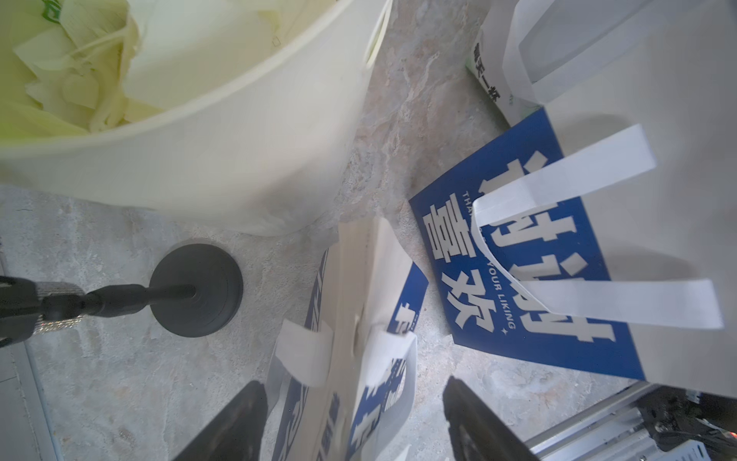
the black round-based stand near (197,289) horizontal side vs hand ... Left
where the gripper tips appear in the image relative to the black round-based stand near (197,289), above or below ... Below
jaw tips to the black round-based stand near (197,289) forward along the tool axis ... 199 millimeters
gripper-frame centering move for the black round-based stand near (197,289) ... 201 millimeters left; 107 millimeters down
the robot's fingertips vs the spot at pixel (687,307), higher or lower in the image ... Lower
